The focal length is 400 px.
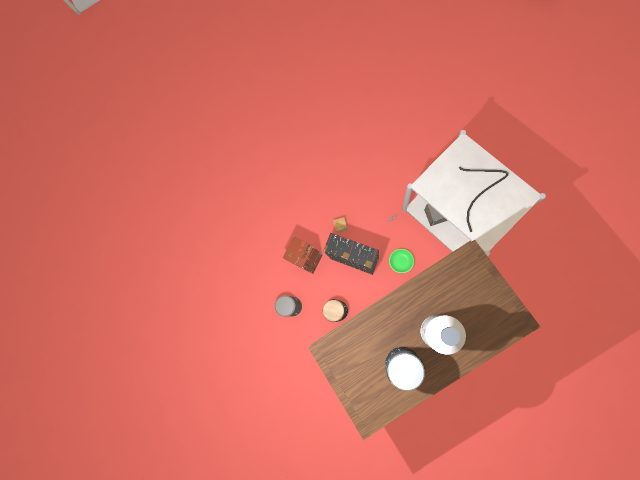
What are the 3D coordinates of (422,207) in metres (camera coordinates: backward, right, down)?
(-1.354, 0.345, -0.109)

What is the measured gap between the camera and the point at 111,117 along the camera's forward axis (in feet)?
5.272

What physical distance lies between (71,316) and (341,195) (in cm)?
108.7

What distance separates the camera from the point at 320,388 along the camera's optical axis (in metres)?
1.312

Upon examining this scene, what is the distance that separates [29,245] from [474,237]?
1.615m

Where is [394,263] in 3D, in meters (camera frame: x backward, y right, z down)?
(-1.342, 0.249, 0.078)

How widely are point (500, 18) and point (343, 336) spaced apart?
1.306m

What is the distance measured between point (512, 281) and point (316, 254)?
63.1cm

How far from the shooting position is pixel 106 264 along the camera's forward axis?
1499 millimetres

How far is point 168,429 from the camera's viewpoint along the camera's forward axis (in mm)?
1360

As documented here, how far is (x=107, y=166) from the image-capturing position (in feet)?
5.154

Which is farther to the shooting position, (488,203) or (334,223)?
(334,223)

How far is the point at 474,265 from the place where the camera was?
0.832 metres

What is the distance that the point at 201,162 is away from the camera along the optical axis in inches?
59.64

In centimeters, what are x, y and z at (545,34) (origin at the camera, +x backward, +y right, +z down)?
(-140.7, 78.9, -71.9)

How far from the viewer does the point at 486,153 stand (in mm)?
1102

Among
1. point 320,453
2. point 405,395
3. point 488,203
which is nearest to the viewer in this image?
point 405,395

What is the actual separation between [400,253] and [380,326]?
1.779 ft

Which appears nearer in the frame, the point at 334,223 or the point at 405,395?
the point at 405,395

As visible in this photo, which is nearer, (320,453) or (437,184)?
(437,184)

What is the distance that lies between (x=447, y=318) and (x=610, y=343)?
840 millimetres

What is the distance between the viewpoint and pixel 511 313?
806 mm

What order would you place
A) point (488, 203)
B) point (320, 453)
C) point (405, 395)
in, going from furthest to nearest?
point (320, 453)
point (488, 203)
point (405, 395)
